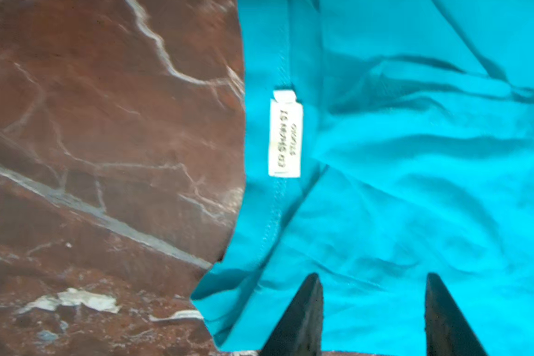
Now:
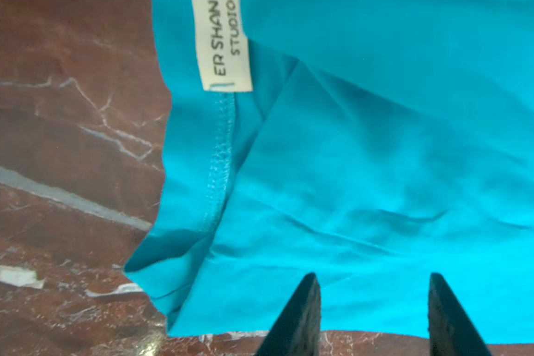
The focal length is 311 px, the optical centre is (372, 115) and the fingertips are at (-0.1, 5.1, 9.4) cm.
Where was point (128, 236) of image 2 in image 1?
[193, 272]
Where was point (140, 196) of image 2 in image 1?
[208, 243]
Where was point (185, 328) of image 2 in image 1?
[233, 344]
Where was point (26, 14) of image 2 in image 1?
[163, 125]
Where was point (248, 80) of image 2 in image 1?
[297, 170]
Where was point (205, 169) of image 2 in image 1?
[262, 226]
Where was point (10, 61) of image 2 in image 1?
[144, 152]
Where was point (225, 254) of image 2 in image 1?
[268, 287]
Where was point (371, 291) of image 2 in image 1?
[367, 318]
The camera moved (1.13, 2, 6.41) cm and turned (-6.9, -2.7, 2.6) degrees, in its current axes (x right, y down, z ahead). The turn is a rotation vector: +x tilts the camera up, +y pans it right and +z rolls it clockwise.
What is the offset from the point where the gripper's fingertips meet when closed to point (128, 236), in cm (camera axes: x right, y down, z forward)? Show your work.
In image 1: (193, 272)
Lens distortion: small
With the camera's turn undone = (193, 272) rotated by (6.9, 2.7, -2.6) degrees = (226, 231)
Shift in x = 226 - 128 = 98 px
Pixels from centre = 226 - 372 = -146 px
Depth = (focal length × move right - pixels from centre × move ahead) / shift = (311 × 1.13 - (-146) × 6.41) / 98 = (351.43 - (-935.86)) / 98 = 1287.29 / 98 = 13.1 cm
Right of the camera ≈ -10.3 cm
Down from the camera ≈ 4.8 cm
Offset = (right, down, depth) - fingertips = (-10.3, 4.8, 13.1) - (-0.1, 5.1, 9.4) = (-10.2, -0.3, 3.7) cm
If I closed now, would that point be between the fingertips? no
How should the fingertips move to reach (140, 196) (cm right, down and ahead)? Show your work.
In image 1: (208, 243)
Lens distortion: small
With the camera's turn undone = (208, 243) rotated by (6.9, 2.7, -2.6) degrees = (237, 205)
Shift in x = 237 - 140 = 97 px
Pixels from centre = 237 - 372 = -135 px
Depth = (focal length × move right - pixels from centre × move ahead) / shift = (311 × 1.13 - (-135) × 6.41) / 97 = (351.43 - (-865.35)) / 97 = 1216.78 / 97 = 12.5 cm
Right of the camera ≈ -9.3 cm
Down from the camera ≈ 3.1 cm
Offset = (right, down, depth) - fingertips = (-9.3, 3.1, 12.5) - (-0.1, 5.1, 9.4) = (-9.2, -2.0, 3.1) cm
If I closed now, would that point be between the fingertips? no
